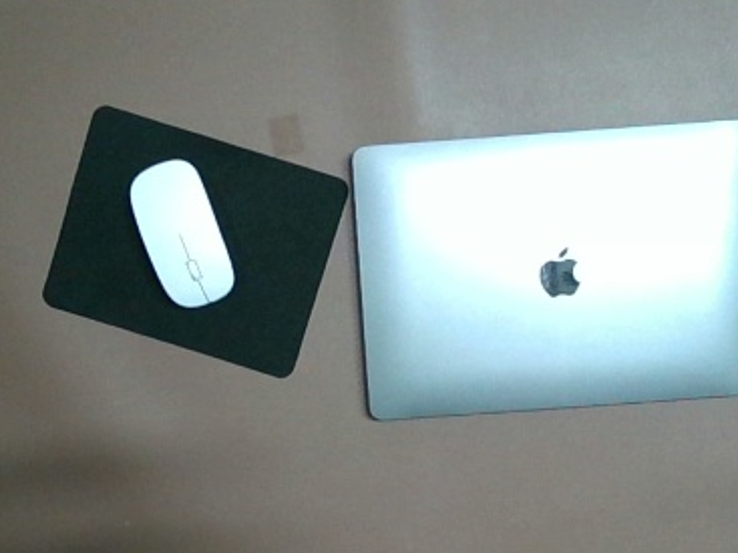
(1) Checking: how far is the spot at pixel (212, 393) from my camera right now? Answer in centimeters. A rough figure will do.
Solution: 61 cm
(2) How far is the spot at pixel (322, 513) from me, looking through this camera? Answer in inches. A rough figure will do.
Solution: 24 in
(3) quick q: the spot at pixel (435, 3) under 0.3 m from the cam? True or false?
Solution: False
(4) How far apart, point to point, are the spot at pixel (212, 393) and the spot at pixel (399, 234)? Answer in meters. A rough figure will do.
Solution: 0.19 m
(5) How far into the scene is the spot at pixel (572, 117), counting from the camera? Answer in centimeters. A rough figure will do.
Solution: 62 cm
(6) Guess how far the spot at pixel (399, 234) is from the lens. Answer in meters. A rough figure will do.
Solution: 0.61 m
